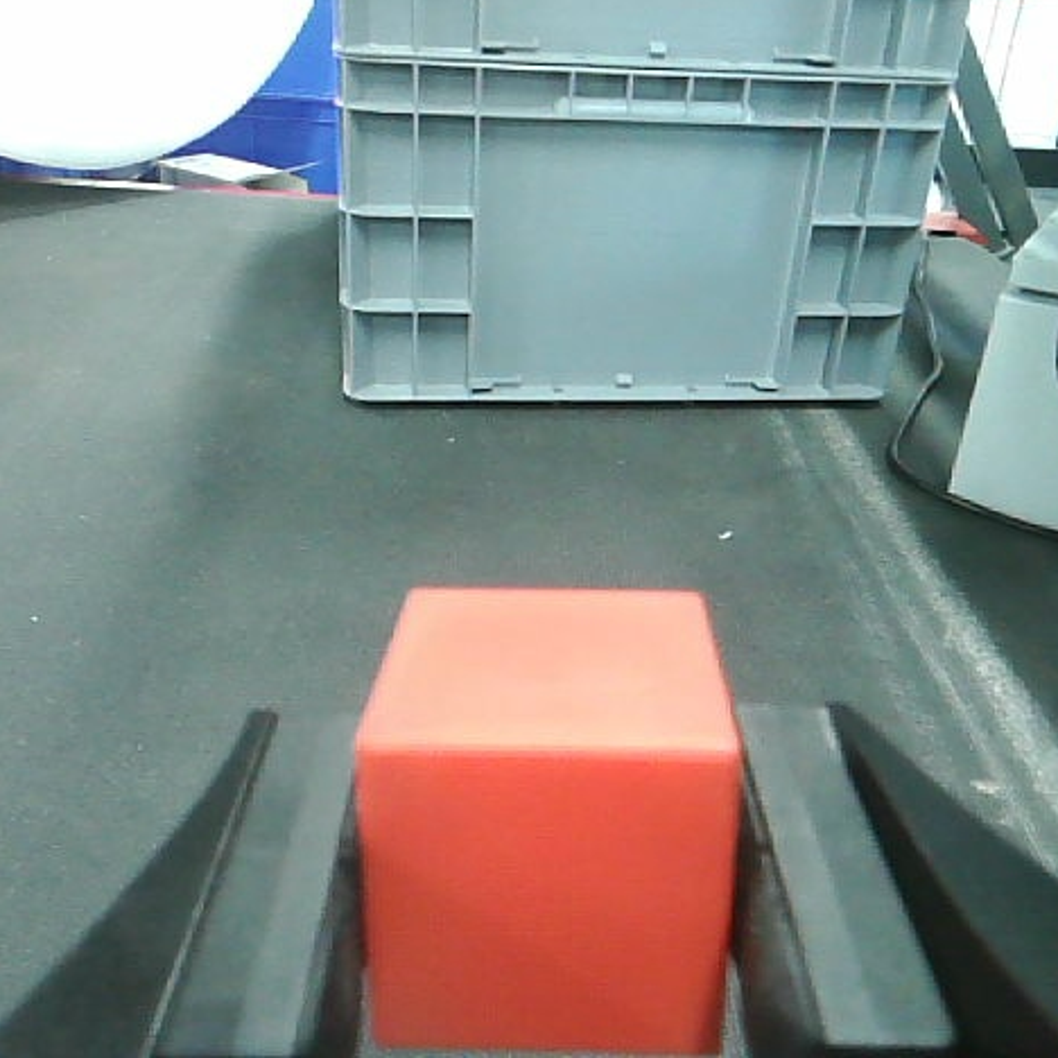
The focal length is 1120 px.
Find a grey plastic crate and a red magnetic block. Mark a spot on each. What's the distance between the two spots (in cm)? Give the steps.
Grey plastic crate: at (627, 188), depth ≈ 73.6 cm
Red magnetic block: at (548, 812), depth ≈ 9.3 cm
Offset across the image ≈ 22.6 cm
Depth offset = 73.6 - 9.3 = 64.3 cm
Straight-line distance = √(offset across the image² + depth offset²) = √(22.6² + 64.3²) = 68.2 cm
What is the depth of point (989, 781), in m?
0.466
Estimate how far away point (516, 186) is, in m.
0.726
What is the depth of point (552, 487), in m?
0.684
